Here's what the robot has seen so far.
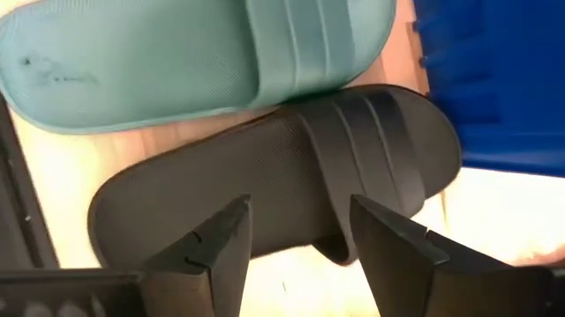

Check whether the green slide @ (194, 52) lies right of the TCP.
nope
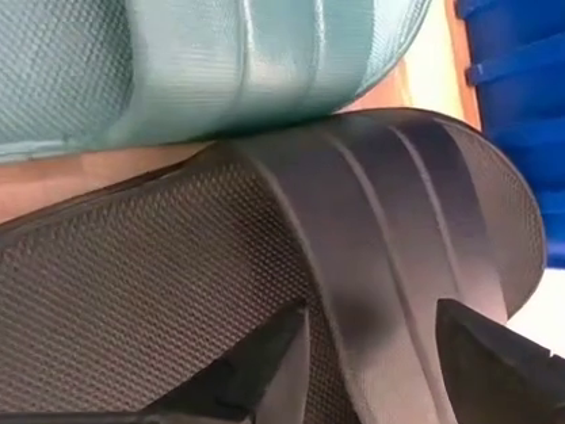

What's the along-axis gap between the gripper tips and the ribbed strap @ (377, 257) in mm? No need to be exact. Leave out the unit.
10
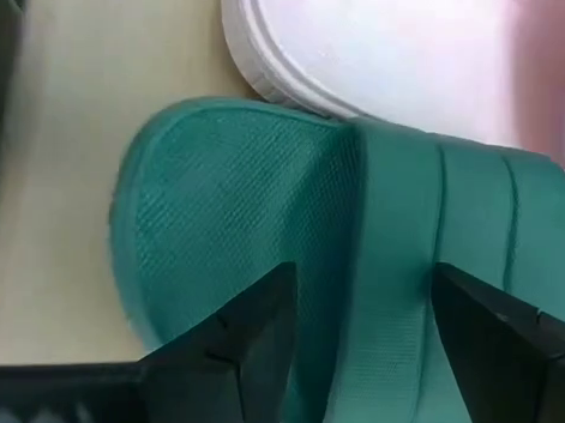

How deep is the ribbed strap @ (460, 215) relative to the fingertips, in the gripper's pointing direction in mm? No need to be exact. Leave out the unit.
6
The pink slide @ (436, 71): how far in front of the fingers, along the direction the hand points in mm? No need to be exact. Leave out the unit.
73
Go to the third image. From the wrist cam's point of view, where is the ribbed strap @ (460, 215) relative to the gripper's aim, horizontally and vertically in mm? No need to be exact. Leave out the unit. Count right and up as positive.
+24, +17
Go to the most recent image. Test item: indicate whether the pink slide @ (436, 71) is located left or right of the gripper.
right
